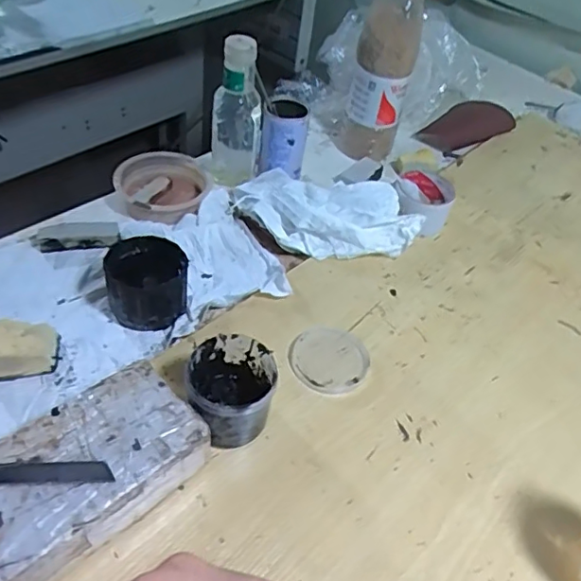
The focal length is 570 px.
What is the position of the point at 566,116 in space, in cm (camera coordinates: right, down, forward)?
(52.8, -33.2, 108.7)

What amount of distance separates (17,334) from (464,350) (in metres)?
0.480

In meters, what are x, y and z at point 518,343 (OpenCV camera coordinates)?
(0.271, 0.064, 0.676)

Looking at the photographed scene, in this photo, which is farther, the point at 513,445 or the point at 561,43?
the point at 561,43

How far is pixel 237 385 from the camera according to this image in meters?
0.568

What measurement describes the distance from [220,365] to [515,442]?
1.019 feet

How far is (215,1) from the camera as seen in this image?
138.6 cm

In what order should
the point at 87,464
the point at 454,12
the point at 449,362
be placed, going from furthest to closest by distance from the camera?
1. the point at 454,12
2. the point at 449,362
3. the point at 87,464

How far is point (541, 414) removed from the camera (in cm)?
60.8

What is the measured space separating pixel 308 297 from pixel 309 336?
0.057 metres

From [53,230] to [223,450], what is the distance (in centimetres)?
35.8

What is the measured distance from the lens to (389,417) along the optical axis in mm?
578

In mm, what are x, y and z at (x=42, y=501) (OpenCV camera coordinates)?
(-182, 155, 416)

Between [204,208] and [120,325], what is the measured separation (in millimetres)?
199

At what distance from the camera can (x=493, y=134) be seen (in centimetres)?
100.2

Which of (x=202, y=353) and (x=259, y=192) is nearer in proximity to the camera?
(x=202, y=353)

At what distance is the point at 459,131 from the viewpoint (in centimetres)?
100.5

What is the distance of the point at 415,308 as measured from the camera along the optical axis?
68.9 cm

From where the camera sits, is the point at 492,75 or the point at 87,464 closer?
the point at 87,464

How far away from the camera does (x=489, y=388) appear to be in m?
0.624

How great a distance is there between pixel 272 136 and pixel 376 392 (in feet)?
1.343

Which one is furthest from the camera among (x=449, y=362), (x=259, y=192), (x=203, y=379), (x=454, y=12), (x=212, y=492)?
(x=454, y=12)

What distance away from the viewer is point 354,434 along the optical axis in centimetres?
56.1
